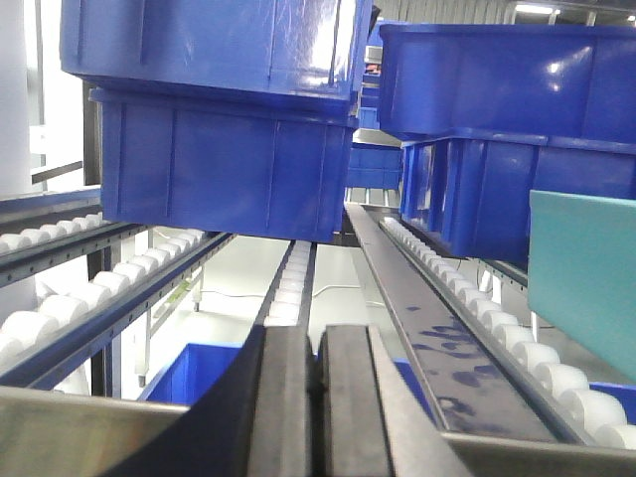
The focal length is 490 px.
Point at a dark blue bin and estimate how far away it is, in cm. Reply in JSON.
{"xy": [204, 164], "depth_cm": 65.0}
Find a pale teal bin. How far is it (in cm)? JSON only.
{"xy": [581, 267], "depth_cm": 39.2}
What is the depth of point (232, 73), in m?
0.55
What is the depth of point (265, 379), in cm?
8.7
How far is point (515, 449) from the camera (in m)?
0.17
